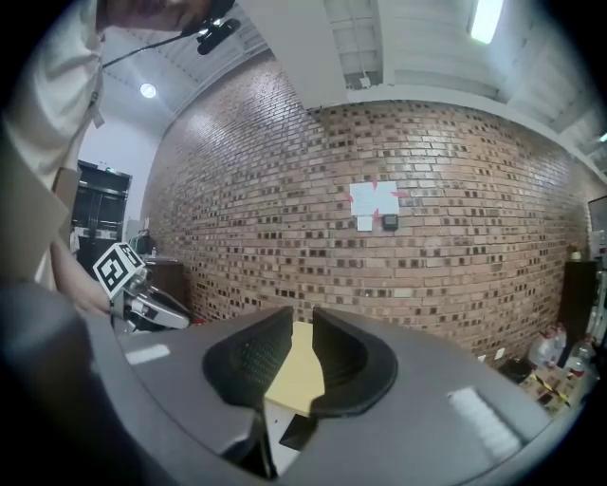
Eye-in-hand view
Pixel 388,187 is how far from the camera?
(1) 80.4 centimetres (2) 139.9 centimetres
(1)
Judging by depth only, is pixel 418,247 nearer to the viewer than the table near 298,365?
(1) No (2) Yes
(1)
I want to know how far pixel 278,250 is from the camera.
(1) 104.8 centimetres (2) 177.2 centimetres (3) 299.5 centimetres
(1)
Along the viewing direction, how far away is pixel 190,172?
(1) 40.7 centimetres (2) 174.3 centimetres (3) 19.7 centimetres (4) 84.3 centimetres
(2)
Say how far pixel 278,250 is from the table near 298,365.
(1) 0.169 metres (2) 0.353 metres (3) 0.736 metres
(3)
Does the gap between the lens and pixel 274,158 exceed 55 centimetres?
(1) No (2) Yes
(2)
